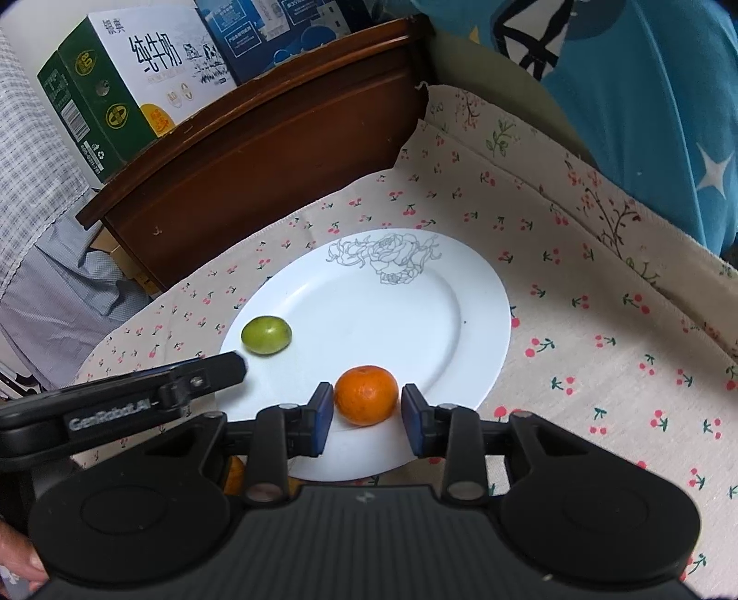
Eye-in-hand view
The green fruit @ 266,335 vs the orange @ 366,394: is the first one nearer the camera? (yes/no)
no

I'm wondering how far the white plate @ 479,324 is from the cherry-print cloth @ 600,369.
7.6 cm

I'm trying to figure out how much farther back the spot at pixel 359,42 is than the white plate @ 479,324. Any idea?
7.1 cm

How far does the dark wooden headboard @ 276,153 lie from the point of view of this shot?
35.0 cm

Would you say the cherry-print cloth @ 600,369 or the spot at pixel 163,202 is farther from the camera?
the spot at pixel 163,202

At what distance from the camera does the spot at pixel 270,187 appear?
37.9 cm

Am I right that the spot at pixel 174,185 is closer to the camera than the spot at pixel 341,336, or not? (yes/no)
no

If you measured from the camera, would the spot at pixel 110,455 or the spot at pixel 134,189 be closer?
the spot at pixel 110,455

